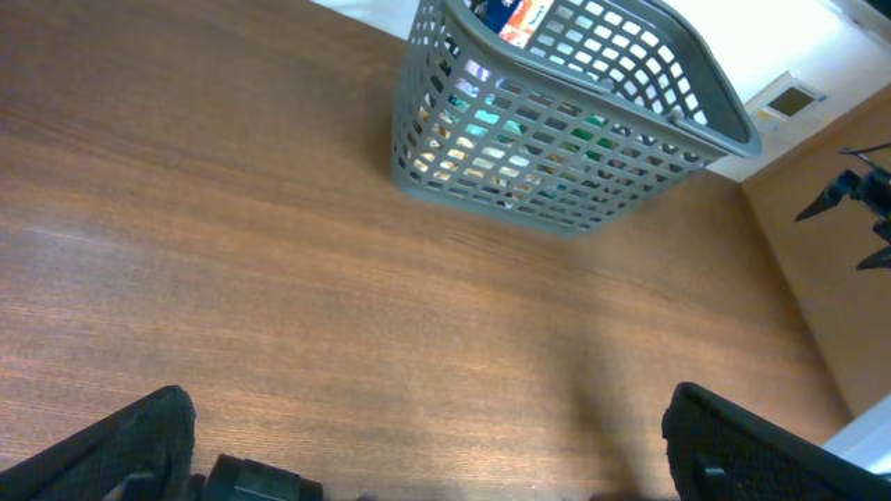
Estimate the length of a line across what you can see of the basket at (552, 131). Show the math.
True size ≈ 44.5 cm
Opposite edges: (394, 117), (748, 117)
Size in the image = 748 − 394 = 354 px
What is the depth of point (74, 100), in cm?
48.4
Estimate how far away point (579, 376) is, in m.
0.606
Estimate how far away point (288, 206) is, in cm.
53.7
